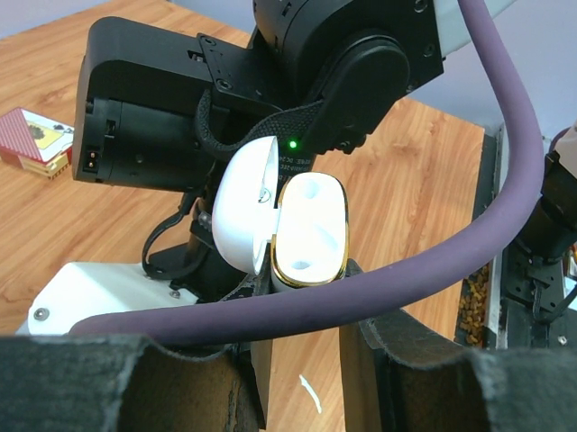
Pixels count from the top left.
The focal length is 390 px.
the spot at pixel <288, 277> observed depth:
10.7 centimetres
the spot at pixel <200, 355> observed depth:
6.2 centimetres
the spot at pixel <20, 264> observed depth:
35.5 centimetres
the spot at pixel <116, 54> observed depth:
14.5 centimetres
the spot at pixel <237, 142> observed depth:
17.0 centimetres
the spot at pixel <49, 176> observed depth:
42.3 centimetres
